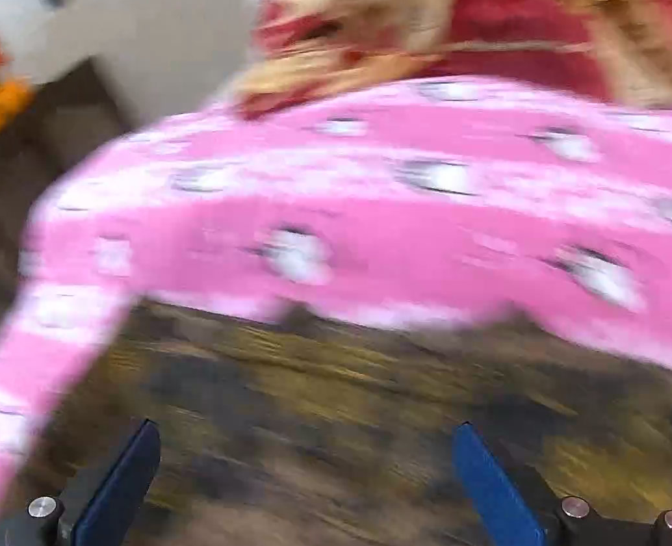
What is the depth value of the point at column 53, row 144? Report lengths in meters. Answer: Approximately 1.297 meters.
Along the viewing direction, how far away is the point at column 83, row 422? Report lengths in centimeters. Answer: Depth: 24.7 centimeters.
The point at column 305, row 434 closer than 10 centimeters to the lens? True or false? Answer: false
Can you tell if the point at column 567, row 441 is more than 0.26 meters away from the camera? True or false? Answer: false
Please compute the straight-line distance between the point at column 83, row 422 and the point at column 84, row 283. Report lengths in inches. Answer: Looks like 5.7 inches.
